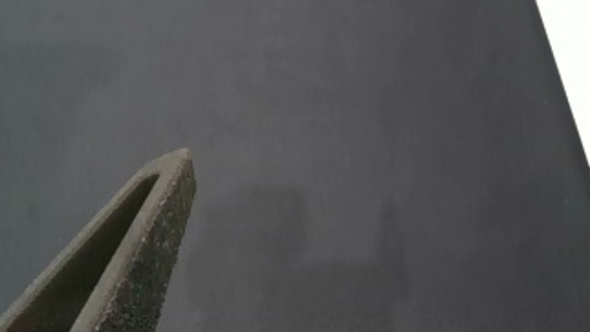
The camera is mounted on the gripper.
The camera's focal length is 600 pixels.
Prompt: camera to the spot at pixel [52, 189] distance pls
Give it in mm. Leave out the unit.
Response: 384

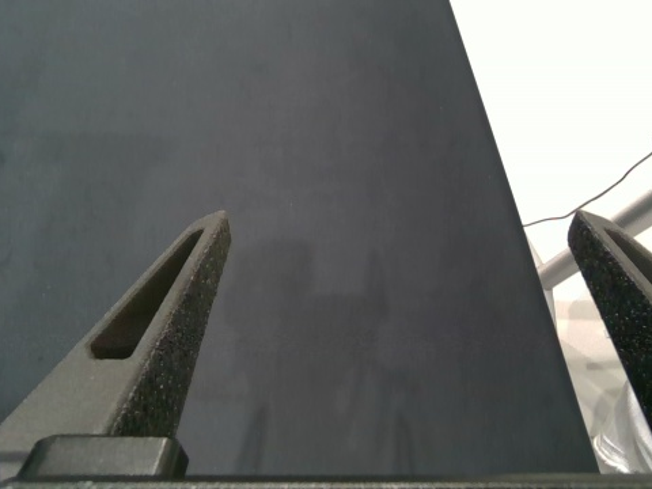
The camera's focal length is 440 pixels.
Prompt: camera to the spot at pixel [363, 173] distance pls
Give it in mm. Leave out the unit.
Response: 434

